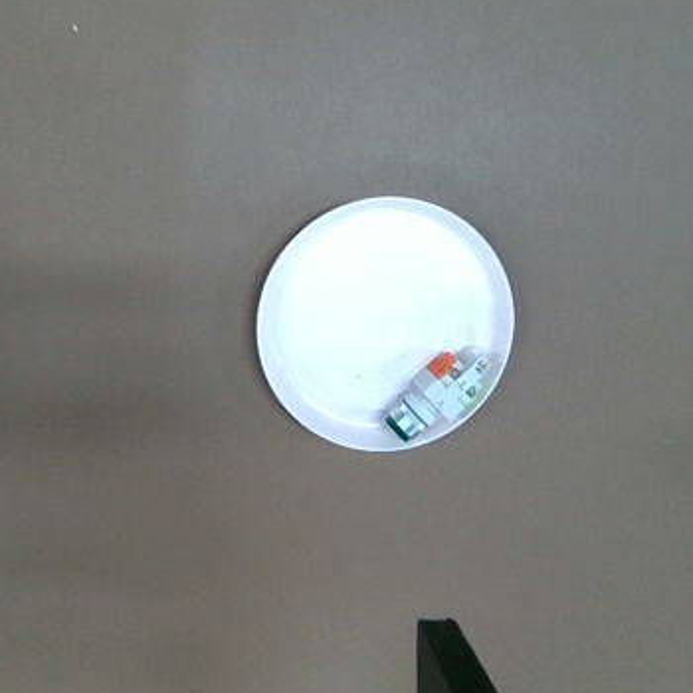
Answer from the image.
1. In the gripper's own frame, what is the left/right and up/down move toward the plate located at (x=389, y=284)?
right 0.121 meters / up 0.067 meters
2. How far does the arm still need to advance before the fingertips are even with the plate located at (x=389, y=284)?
~0.400 meters
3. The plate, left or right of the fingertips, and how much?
right 0.121 meters
